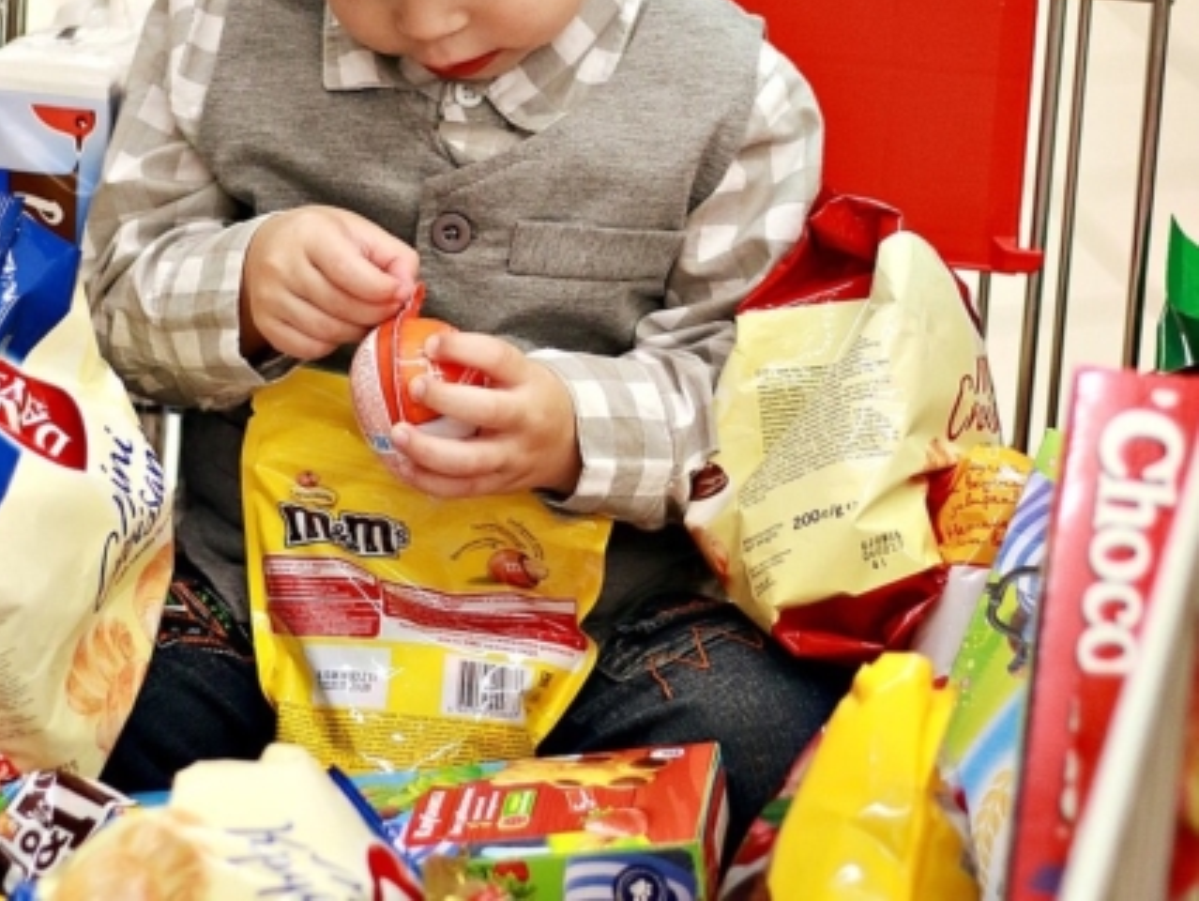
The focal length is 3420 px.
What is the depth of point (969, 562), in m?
1.503
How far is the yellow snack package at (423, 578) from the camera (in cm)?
155.4
